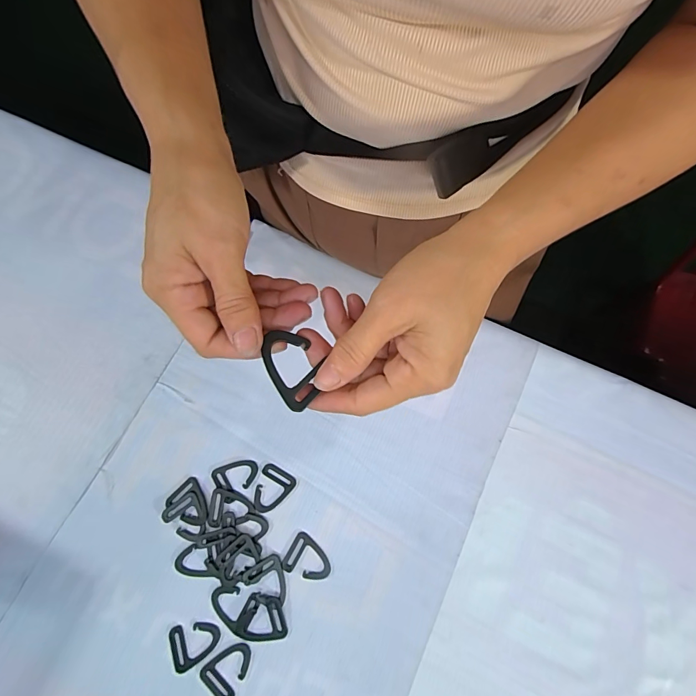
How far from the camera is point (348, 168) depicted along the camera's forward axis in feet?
0.936

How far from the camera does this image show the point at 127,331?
428mm

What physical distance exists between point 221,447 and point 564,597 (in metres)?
0.360

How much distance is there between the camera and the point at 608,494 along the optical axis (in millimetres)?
386

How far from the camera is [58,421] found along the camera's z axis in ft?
1.331

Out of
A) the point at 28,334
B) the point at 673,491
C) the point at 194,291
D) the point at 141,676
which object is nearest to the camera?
the point at 194,291

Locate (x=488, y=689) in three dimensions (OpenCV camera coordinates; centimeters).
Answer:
(12.4, 30.2, 34.3)

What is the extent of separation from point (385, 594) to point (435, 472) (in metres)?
0.122

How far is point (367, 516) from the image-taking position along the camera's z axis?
0.381 metres

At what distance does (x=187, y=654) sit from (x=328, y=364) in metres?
0.335

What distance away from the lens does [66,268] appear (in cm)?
45.0

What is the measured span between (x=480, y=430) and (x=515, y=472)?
0.052 meters

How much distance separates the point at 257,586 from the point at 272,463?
0.111 meters

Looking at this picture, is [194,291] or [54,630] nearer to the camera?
[194,291]

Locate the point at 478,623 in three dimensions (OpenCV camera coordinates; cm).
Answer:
(12.1, 25.5, 35.7)

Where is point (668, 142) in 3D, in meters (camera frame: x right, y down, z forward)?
(0.169, -0.108, 0.202)

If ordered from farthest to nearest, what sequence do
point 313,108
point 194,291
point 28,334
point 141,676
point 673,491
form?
point 28,334 → point 673,491 → point 141,676 → point 313,108 → point 194,291

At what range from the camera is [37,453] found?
1.309 feet

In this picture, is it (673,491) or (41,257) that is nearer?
(673,491)

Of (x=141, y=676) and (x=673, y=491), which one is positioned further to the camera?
(x=673, y=491)

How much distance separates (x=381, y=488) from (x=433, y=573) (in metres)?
0.091

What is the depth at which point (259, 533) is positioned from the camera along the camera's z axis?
1.238 feet

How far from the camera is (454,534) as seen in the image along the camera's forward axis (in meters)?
0.378
